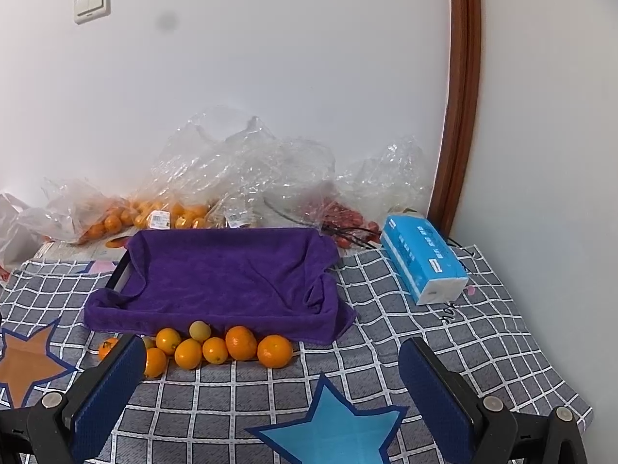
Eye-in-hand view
**Between the blue tissue pack and the orange at [273, 352], which is tinier in actual size?**
the orange

**Looking at the picture, would you say the blue tissue pack is left or right of the blue star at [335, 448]?**
right

**The blue star is fixed. To meet it, should the purple towel at [262, 280] go farther from the camera or closer to the camera? Reply with one of those two words.**
closer

**What is the camera-frame offset (left/right, up/down, forward/back) of the orange at [273, 352] relative to the blue tissue pack at [432, 273]?**
left 22.1 cm, down 8.3 cm, back 4.9 cm

**For the blue tissue pack, the stationary target, which direction must the purple towel at [262, 280] be moved horizontally in the image?**
right

**Hey, in this wrist-cam shot, is the orange at [273, 352] down or up from the blue star?**
up

